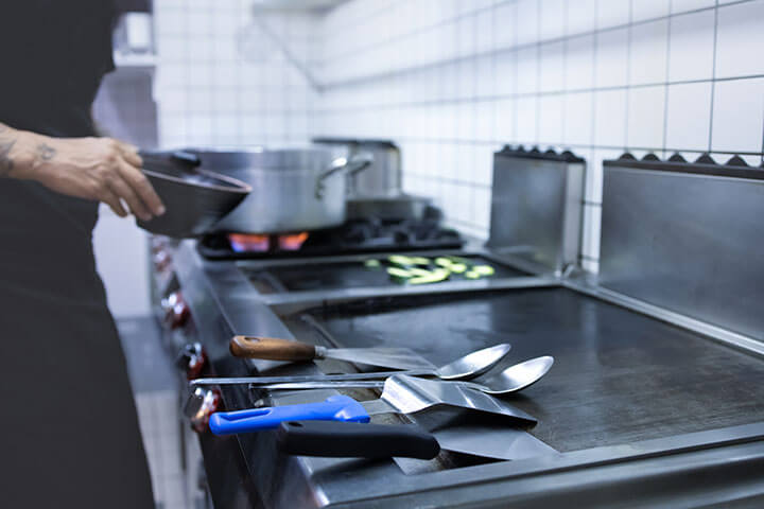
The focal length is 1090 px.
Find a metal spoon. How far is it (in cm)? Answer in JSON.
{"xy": [445, 371], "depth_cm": 139.9}
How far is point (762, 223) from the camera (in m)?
1.50
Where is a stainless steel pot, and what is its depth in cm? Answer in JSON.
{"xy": [284, 188], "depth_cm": 208.8}
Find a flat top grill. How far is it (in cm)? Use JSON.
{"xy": [343, 276], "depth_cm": 196.1}
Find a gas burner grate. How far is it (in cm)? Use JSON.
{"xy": [333, 240], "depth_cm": 225.2}
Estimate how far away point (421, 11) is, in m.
2.55
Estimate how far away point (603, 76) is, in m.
1.85
